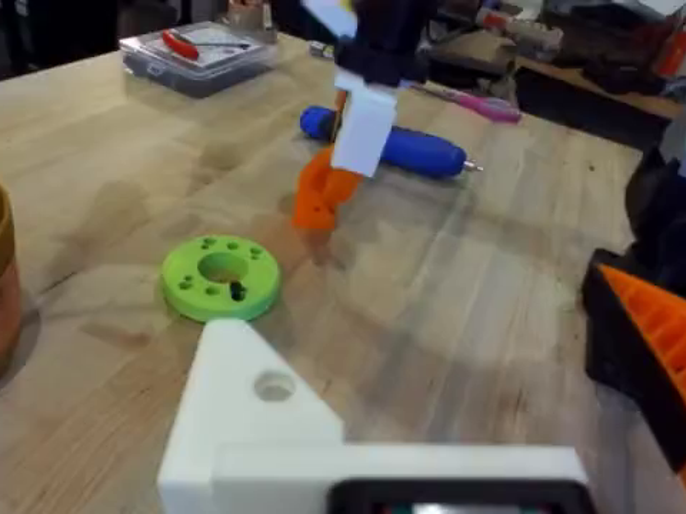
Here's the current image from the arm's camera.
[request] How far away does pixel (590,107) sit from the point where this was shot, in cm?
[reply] Around 188.6 cm.
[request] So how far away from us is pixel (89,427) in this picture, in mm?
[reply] The camera is 295 mm from pixel (89,427).
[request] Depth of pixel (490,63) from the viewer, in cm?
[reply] Approximately 149.2 cm.
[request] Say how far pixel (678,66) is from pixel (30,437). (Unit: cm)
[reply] My estimate is 233.9 cm.
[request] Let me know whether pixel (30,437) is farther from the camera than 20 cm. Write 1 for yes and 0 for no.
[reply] 1
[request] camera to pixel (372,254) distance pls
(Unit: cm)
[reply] The camera is 48.4 cm from pixel (372,254).
